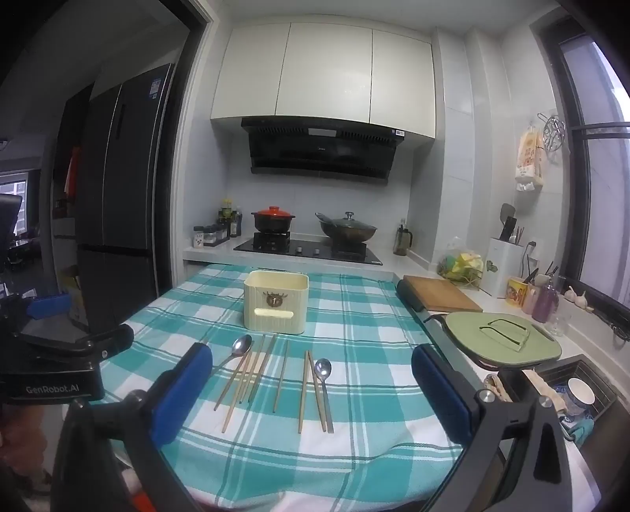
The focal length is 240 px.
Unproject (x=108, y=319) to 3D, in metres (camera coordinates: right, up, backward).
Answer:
(-1.367, -0.314, -1.190)

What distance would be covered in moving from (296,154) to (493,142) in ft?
3.595

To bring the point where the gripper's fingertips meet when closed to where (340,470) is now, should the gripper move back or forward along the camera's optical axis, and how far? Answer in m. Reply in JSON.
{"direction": "forward", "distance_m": 0.118}

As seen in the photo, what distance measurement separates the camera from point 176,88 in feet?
2.552

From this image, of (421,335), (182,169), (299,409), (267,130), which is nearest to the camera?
(299,409)

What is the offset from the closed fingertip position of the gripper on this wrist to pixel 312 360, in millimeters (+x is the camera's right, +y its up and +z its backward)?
(3, -153, -374)

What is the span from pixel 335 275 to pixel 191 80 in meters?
1.190

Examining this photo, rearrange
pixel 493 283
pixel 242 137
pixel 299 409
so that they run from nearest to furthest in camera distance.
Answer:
pixel 299 409 < pixel 493 283 < pixel 242 137

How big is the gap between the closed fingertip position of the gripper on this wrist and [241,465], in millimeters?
266

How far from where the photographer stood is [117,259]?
1.059 m

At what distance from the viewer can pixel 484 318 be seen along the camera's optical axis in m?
0.580

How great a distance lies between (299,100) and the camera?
102.8 cm

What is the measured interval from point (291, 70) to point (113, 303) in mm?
1730

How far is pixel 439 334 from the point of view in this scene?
0.553 metres

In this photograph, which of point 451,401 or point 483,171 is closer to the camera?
point 451,401

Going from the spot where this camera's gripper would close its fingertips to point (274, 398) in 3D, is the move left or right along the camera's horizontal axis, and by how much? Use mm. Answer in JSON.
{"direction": "left", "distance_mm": 65}

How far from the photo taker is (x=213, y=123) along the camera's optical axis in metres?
1.115

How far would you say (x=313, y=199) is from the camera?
1.539 metres

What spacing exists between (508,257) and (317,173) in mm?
1194

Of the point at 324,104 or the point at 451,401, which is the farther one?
the point at 324,104

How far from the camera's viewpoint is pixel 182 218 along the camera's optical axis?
103.3cm

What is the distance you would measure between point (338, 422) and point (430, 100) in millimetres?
1491

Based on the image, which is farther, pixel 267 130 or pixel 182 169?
pixel 267 130

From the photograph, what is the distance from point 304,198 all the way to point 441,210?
2.843 ft

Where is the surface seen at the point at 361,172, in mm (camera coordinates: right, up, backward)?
(311, 614, -1380)

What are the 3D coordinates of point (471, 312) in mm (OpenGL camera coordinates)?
(491, -120, -612)

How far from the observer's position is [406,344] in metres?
0.587
